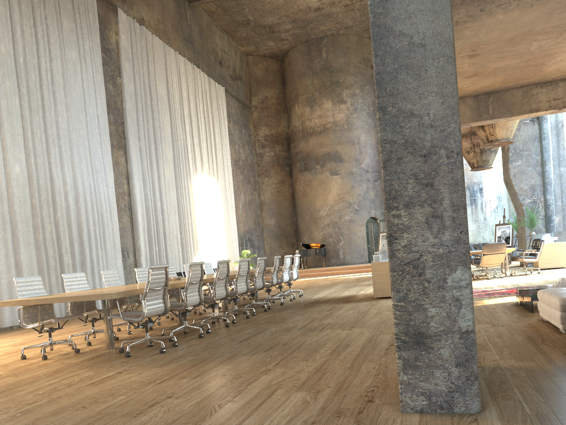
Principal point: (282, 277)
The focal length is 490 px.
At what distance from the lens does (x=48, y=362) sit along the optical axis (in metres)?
5.66

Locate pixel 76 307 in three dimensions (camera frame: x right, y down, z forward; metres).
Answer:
(-2.96, 0.42, 6.95)

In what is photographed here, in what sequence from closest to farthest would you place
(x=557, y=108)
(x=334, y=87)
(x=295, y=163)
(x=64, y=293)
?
(x=64, y=293) < (x=557, y=108) < (x=334, y=87) < (x=295, y=163)

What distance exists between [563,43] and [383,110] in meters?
6.51

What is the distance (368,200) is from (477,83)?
49.9ft

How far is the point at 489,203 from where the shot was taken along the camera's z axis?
2250 cm

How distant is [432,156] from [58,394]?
11.4 feet

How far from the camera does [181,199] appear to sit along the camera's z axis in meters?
17.0

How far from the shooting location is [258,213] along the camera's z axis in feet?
82.4

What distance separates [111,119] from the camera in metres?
13.8

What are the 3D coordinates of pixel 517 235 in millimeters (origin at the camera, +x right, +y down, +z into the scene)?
(8290, -1514, 17203)

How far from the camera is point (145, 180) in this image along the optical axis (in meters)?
14.9

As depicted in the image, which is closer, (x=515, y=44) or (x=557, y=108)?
(x=515, y=44)

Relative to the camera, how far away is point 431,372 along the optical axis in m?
2.81

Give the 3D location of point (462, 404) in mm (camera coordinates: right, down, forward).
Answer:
(1024, 716, 2766)

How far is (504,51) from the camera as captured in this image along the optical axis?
24.7ft

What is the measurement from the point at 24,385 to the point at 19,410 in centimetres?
95

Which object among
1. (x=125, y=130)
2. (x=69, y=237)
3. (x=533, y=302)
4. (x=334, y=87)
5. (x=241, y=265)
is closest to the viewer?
(x=533, y=302)

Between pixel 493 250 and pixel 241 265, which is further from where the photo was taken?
pixel 493 250

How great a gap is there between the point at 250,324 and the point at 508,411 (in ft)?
16.5

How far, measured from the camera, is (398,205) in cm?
280

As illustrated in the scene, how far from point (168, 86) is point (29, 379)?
14.2 metres

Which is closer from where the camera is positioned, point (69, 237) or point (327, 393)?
point (327, 393)
